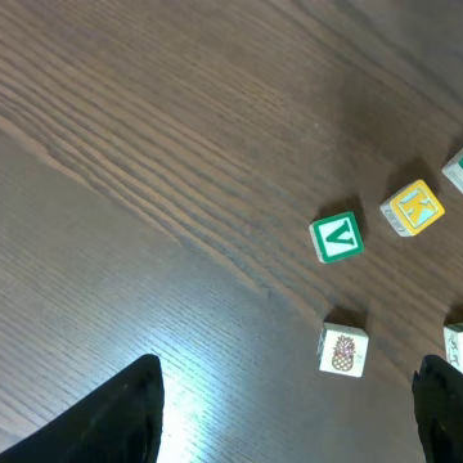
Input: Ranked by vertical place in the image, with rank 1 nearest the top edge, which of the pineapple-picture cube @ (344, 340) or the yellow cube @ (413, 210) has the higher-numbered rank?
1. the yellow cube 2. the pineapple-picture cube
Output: 2
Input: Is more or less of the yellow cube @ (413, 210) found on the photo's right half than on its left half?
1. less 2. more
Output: 2
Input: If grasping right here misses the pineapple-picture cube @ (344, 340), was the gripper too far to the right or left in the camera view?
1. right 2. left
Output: 2
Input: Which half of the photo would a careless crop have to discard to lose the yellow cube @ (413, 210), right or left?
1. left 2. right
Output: 2
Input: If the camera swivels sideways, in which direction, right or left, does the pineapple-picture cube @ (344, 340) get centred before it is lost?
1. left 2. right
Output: 2
